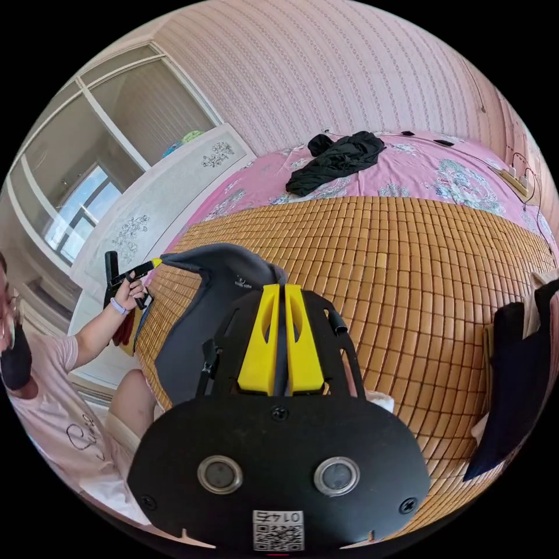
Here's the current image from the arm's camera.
Operator: Work out how much farther the spot at pixel (304,188) lies from the camera than the spot at pixel (421,345) does.
Robot: 36.2 cm.
Operator: I'm trying to figure out if the spot at pixel (296,261) or the spot at pixel (397,264) is closer to the camera. Which?
Robot: The spot at pixel (397,264).
Operator: Measure the straight-line distance from the spot at pixel (301,279) to the spot at pixel (421,345).
Robot: 27.5 cm.
Operator: What distance is there between the spot at pixel (174,211) and the spot at pixel (397,264)?
Robot: 134.2 cm.
Operator: Estimate the camera's range to the spot at pixel (387,339).
Robot: 22.8 cm.
Operator: the depth at the spot at pixel (174,211)?
Robot: 99.0 cm.
Operator: Checking: how far is the spot at pixel (296,261) from the spot at pixel (304,188)?
Robot: 34.4 cm.
Operator: distance from camera to the spot at pixel (301,279)?
Robot: 37.2 cm.
